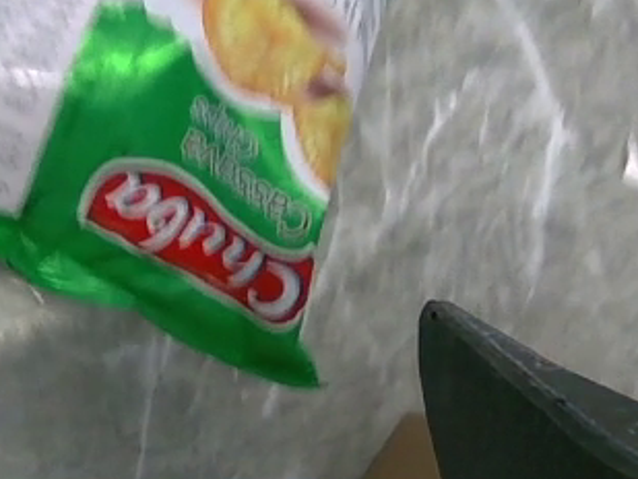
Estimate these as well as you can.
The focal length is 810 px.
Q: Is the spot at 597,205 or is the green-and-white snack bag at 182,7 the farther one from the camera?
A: spot at 597,205
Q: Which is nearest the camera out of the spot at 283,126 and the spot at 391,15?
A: spot at 283,126
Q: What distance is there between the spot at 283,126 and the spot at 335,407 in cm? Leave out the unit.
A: 14
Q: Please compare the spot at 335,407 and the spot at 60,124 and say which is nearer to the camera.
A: spot at 60,124
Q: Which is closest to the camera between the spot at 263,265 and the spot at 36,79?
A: spot at 36,79
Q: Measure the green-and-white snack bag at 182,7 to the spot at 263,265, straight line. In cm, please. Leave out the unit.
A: 7
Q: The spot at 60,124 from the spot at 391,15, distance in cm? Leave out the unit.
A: 18
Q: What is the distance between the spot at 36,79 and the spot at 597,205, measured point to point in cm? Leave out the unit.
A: 25
